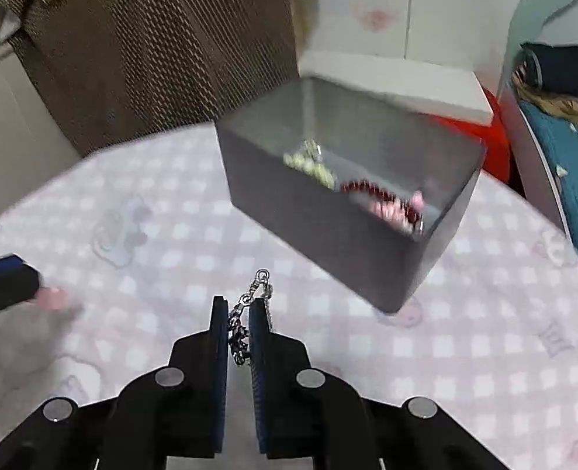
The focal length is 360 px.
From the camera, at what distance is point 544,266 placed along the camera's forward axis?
210 mm

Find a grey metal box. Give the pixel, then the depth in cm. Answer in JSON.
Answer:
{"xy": [329, 212], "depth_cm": 18.0}

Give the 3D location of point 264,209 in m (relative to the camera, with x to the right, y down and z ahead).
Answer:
(-0.015, -0.016, 0.228)

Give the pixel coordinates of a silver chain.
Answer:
[249,306]

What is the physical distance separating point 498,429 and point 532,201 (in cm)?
87.8

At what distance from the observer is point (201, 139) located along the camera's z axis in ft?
1.031

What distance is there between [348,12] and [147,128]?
860 mm

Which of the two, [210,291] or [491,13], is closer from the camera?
[210,291]

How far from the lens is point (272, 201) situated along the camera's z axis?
215 millimetres

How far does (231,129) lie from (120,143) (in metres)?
0.677

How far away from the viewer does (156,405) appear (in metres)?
0.064

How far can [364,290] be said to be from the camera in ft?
0.659

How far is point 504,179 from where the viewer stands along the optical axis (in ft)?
3.316

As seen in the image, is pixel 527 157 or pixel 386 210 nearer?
pixel 386 210

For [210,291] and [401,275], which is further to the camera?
[210,291]

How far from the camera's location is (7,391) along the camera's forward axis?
0.161 meters

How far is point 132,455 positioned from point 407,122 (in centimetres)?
22.6

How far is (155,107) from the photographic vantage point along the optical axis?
599 millimetres

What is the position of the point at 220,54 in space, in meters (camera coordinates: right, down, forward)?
(-0.119, -0.334, 0.601)
